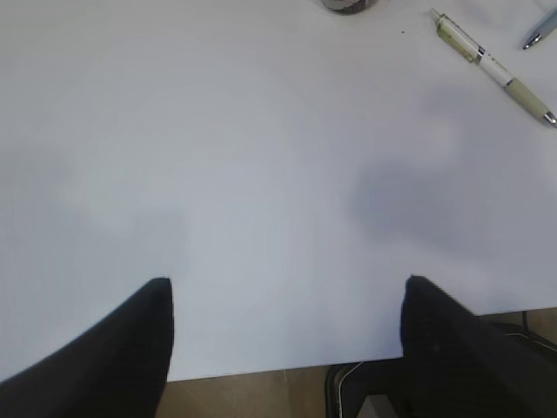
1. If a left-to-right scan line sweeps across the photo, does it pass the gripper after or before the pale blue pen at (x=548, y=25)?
before
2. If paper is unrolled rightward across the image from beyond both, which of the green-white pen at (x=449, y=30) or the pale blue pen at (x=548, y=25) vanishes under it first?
the green-white pen
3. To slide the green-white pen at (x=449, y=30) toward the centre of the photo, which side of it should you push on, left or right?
right
